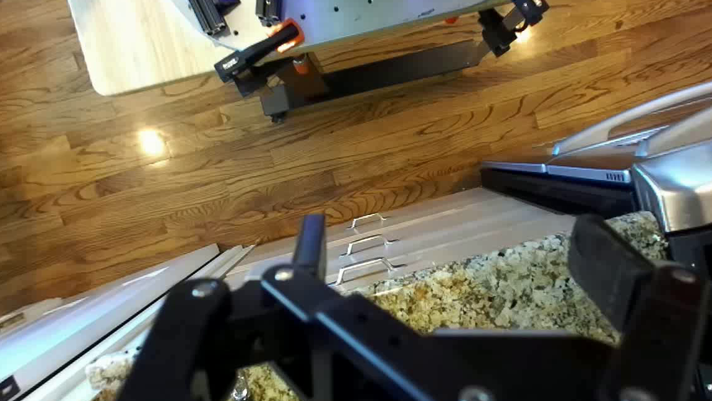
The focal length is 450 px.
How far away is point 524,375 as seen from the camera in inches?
3.38

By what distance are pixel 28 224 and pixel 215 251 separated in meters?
0.692

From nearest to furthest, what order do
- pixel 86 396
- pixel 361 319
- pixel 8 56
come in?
pixel 361 319, pixel 86 396, pixel 8 56

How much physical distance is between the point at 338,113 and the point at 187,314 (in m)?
1.466

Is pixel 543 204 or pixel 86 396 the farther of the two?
pixel 543 204

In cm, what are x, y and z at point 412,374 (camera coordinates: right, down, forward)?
(0.9, 2.9, 7.5)

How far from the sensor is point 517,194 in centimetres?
112.1

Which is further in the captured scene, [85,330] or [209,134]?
[209,134]

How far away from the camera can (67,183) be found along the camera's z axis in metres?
1.610

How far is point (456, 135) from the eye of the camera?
151.5cm

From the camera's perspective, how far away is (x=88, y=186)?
1.609 metres

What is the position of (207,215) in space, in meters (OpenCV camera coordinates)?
(-0.519, 0.052, 1.602)

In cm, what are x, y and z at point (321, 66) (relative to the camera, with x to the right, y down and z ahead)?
(-11.2, -43.9, 148.8)

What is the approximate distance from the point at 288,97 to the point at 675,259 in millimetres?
1136

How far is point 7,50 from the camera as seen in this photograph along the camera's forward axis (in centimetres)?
155.9

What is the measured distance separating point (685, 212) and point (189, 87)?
144.9cm

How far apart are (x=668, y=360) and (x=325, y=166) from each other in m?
1.489

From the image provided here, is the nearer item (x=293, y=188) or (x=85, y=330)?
(x=85, y=330)

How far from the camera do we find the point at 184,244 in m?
1.618

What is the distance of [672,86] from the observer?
1.471 metres

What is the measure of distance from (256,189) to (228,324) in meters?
1.506

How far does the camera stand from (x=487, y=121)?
1.505 meters

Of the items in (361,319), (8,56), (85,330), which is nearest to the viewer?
(361,319)
